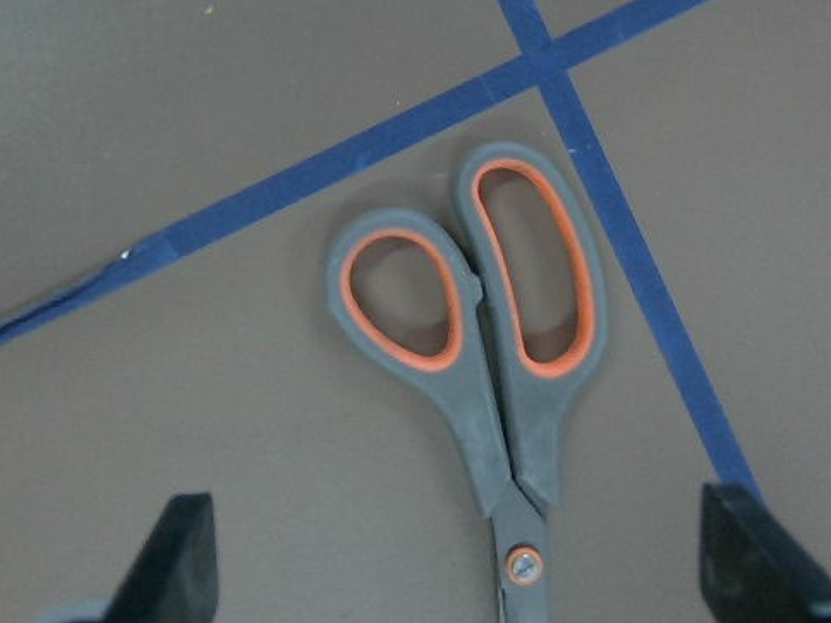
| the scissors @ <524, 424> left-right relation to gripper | right |
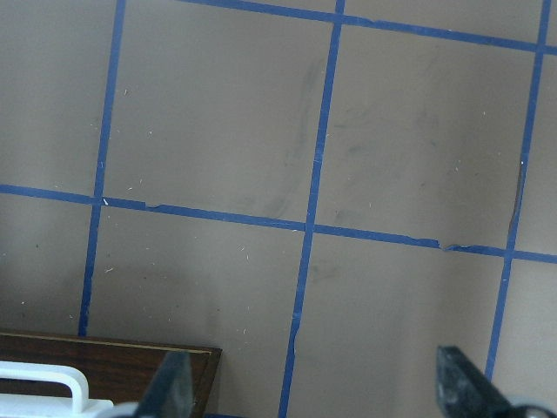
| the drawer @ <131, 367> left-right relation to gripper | left |
